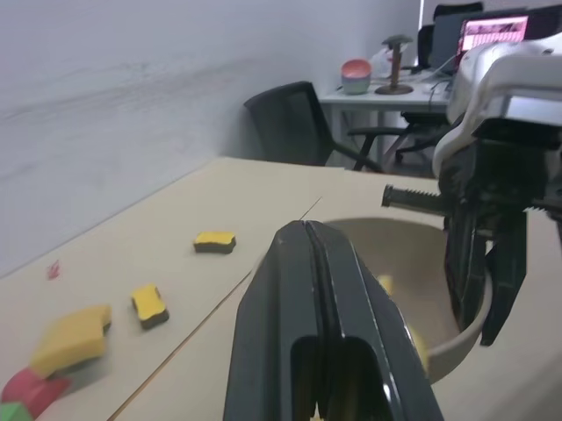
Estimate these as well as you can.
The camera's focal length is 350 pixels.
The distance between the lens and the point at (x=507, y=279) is 16 cm.
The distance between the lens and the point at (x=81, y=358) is 34 cm.
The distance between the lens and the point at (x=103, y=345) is 34 cm.
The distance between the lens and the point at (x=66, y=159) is 62 cm.
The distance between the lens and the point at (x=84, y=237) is 64 cm.
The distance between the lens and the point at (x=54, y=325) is 36 cm.
